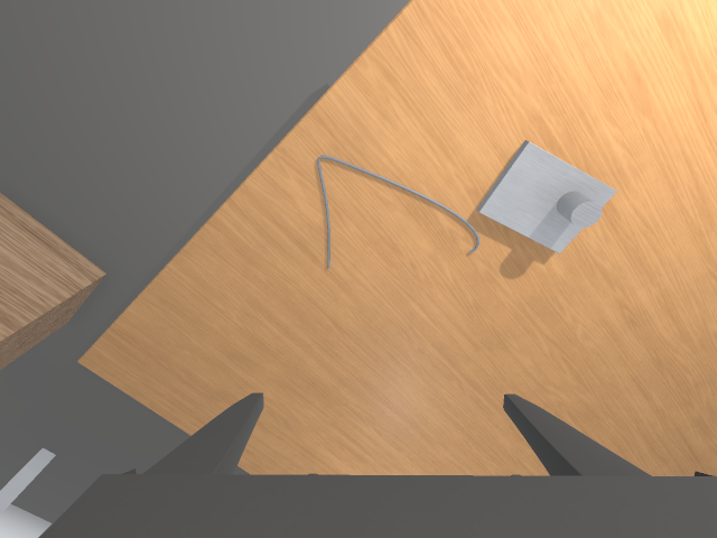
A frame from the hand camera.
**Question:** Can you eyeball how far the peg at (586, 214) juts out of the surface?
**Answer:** ~3.7 cm.

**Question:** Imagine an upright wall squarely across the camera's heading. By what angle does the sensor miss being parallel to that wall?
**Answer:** ~60 deg.

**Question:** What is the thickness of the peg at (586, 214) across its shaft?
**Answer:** ~2.9 cm.

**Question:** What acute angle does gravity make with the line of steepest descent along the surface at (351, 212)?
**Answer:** ~90 deg.

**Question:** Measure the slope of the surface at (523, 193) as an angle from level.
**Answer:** ~0 deg.

